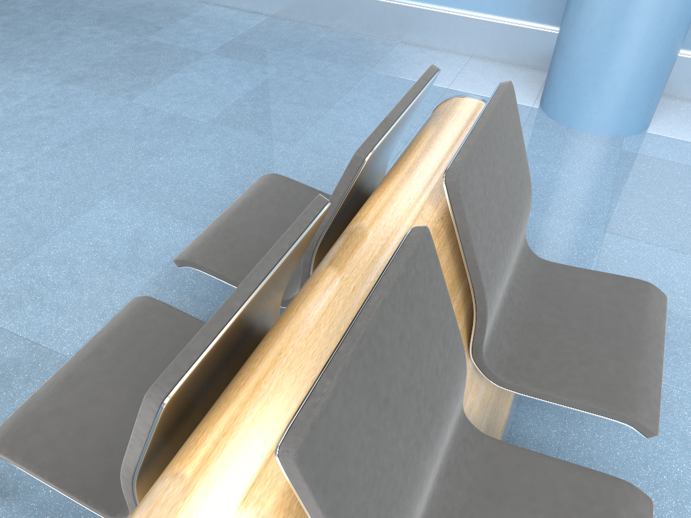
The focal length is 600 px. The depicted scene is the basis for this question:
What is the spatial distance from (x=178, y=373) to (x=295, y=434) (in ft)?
0.59

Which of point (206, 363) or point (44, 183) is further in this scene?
point (44, 183)

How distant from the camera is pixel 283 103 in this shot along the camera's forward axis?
3258mm

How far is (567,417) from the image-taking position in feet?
5.90

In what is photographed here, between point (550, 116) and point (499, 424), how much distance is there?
2111 mm

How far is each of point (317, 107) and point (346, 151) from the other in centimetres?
47

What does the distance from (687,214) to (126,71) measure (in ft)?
10.0

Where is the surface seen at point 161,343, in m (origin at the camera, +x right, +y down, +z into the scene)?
(-0.44, 0.20, 1.44)

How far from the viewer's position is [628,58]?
283 cm

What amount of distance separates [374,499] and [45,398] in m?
0.83

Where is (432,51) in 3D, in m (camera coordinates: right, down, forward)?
(0.56, -1.34, 3.87)

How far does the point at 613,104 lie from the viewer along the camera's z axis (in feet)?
9.80

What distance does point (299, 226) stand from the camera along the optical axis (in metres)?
1.01

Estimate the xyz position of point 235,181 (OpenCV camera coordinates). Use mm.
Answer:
(-494, -349, 2681)

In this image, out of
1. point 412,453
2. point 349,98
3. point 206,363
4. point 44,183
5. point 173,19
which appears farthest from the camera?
point 173,19

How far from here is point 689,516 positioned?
1.58m

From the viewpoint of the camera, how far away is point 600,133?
10.2ft

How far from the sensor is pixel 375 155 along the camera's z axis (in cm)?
131

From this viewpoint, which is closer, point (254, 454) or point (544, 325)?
point (254, 454)

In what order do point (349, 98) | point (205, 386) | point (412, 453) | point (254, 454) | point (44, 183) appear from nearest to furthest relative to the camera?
point (254, 454)
point (412, 453)
point (205, 386)
point (44, 183)
point (349, 98)

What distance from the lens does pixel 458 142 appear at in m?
1.45

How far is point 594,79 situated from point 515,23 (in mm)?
882

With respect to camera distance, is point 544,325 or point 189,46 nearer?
point 544,325
